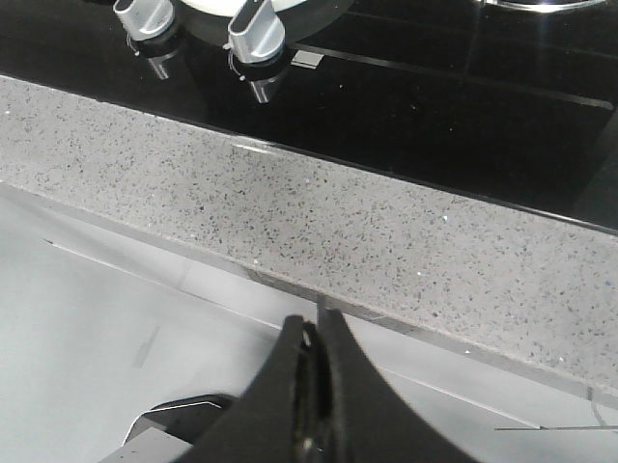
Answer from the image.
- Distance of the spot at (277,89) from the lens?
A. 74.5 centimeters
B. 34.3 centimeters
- B. 34.3 centimeters
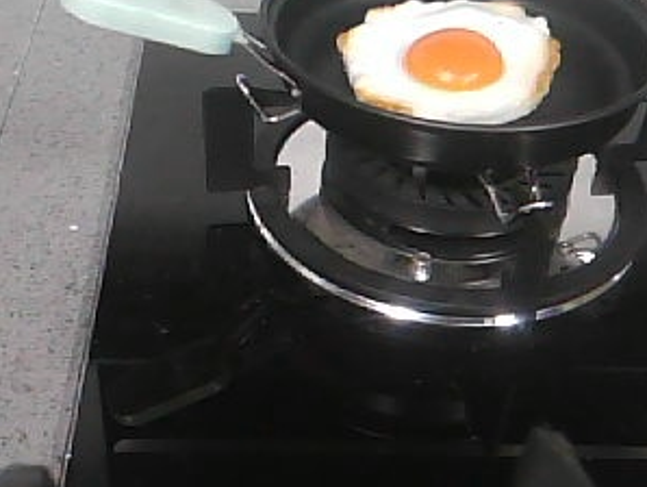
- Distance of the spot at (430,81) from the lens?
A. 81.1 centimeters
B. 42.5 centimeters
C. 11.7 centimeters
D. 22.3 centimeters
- B. 42.5 centimeters
